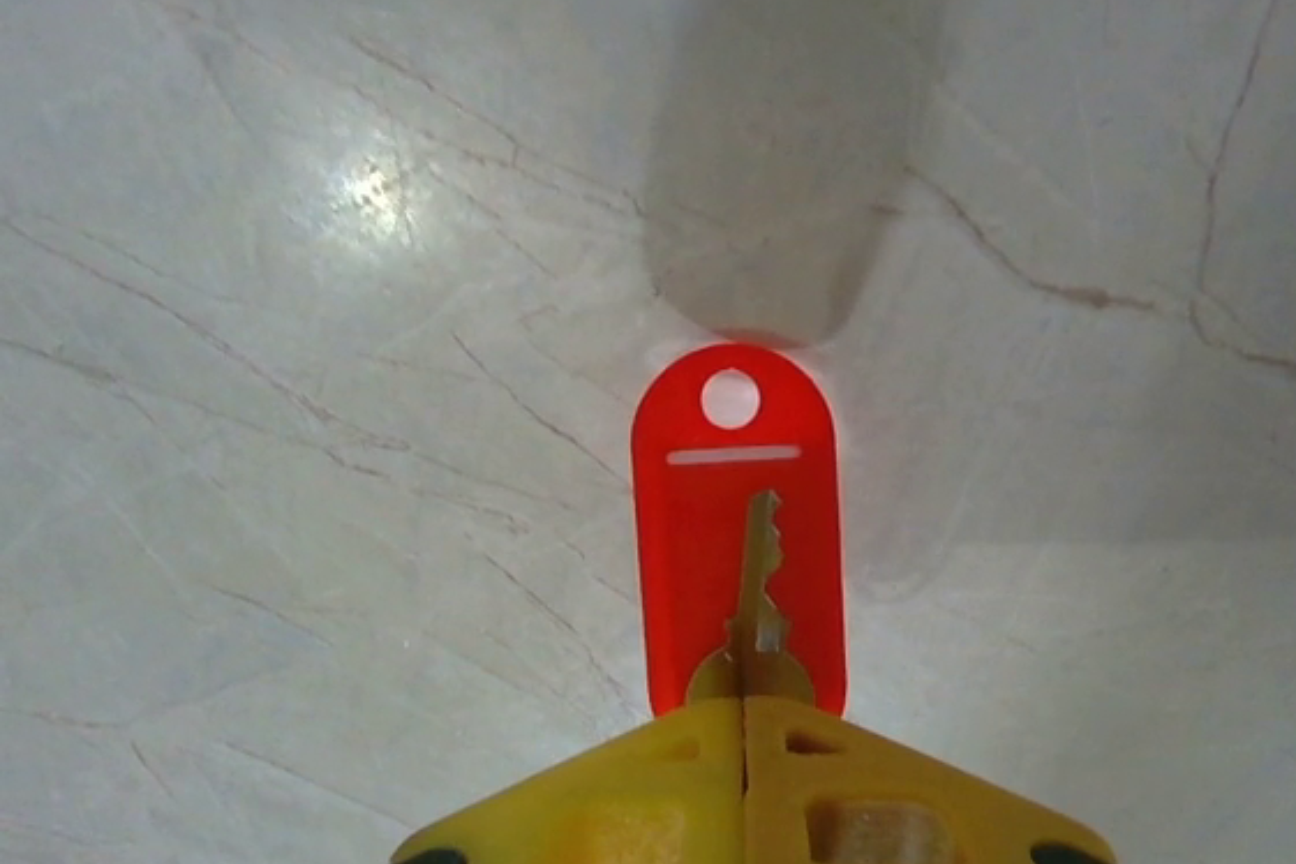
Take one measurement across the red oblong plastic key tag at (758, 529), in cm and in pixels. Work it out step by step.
Real span ≈ 2.4 cm
Edges: (636, 537), (841, 524)
Span in the image = sqrt((841 - 636)^2 + (537 - 524)^2) = 205 px
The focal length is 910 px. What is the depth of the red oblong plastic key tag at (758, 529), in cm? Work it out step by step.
Distance from the camera = focal length * real span / span in the image = 910 * 2.4 / 205 = 10.7 cm
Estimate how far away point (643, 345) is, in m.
0.100
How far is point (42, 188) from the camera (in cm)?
9.6
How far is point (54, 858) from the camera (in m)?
0.180
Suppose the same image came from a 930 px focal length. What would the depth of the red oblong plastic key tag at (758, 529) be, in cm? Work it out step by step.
Distance from the camera = focal length * real span / span in the image = 930 * 2.4 / 205 = 10.9 cm
